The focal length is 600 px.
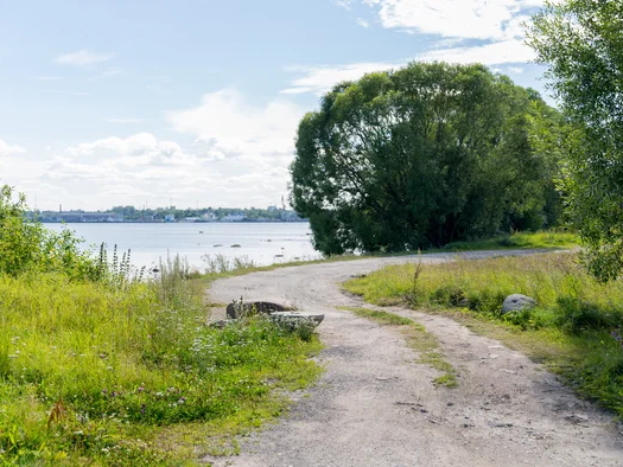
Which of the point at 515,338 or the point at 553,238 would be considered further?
the point at 553,238

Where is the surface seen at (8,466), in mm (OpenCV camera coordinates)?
(-2428, 1871, 4869)

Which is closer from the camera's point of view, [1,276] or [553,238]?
[1,276]

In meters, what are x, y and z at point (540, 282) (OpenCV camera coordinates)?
(5.14, 1.10, 13.43)

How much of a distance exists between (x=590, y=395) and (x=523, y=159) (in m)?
31.2

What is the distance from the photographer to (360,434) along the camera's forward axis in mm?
6310

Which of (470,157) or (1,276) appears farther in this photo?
(470,157)

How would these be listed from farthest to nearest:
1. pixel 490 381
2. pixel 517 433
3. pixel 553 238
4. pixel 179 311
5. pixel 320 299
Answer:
pixel 553 238 > pixel 320 299 > pixel 179 311 > pixel 490 381 > pixel 517 433

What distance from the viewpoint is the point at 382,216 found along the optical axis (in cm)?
3825

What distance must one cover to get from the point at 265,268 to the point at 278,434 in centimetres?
1752

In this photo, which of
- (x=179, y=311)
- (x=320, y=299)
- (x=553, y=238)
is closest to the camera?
(x=179, y=311)

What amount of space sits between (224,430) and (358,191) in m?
32.8

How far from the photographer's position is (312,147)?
3903cm

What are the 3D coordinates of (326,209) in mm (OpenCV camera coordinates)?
(1014, -1592, 39333)

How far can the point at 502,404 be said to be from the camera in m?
7.35

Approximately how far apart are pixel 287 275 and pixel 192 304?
9997mm

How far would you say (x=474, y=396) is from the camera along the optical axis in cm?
763

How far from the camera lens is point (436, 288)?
15072mm

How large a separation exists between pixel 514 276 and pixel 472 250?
15.4 metres

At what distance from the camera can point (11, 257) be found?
1465cm

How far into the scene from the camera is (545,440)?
624 centimetres

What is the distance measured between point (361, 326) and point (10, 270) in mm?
8527

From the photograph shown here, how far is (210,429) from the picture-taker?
21.0 ft
